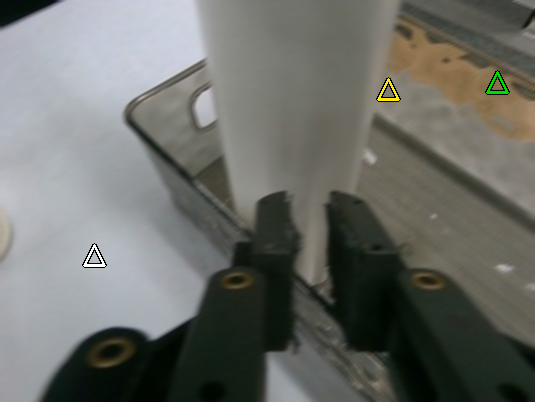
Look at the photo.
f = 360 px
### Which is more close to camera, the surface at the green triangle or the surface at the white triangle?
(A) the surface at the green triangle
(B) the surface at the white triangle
A

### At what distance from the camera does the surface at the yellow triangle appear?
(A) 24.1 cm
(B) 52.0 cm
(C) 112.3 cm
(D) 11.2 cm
A

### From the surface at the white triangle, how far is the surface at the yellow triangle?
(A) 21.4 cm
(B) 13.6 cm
A

